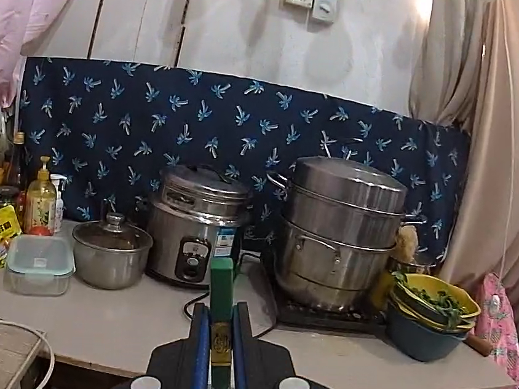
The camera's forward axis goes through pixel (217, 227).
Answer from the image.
> Relative to the camera, where is the rice cooker? Axes are x right, y down, z forward; units are centimeters.
[-5.2, 1.1, 84.3]
